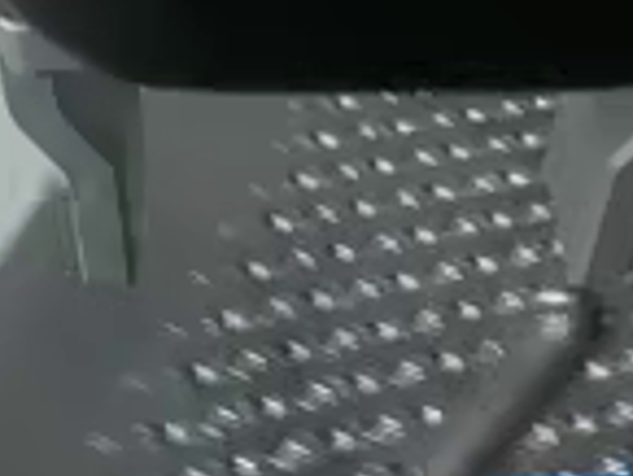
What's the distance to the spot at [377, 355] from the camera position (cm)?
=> The spot at [377, 355] sits about 36.7 cm away.
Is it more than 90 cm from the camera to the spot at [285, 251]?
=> No.
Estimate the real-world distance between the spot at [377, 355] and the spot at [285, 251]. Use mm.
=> ~41 mm
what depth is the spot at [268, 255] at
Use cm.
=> Roughly 37.8 cm from the viewpoint.
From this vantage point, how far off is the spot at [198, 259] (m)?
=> Roughly 0.371 m.
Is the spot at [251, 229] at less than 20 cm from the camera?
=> No.
